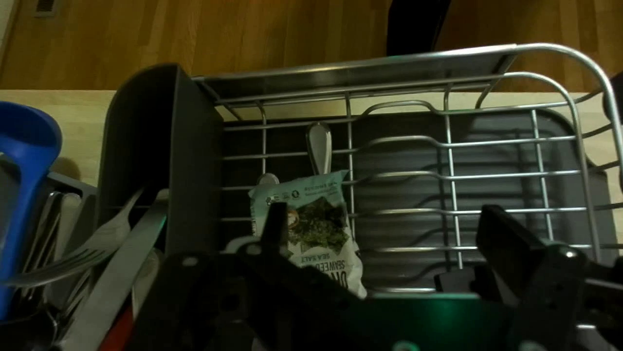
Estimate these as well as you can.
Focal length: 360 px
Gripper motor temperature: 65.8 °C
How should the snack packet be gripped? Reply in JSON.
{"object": "snack packet", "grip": "pinch gently by an edge", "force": "low", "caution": "avoid crushing the contents"}

The dish rack near [486, 171] is how far from the cutlery holder near [200, 160] in centimeters? Just the number.
25.8

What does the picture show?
A robot gripper is over a metal wire dish rack holding a snack packet, with cutlery and a blue utensil at the left and a wooden floor beyond.

Can you tell how far the spot at pixel [449, 43] is from the camera in centimeters? Just the number.
134.9

In this picture, how far from the camera is the dish rack near [486, 171] in centimeters? Just the number.
33.3

What's the distance to the cutlery holder near [200, 160] from the camera position in centimeters? Just the number.
29.6

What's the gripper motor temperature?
The gripper motor temperature is 65.8 °C.

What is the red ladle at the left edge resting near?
The ladle-like utensil at the left edge is blue, not red, and it's near some metal cutlery.

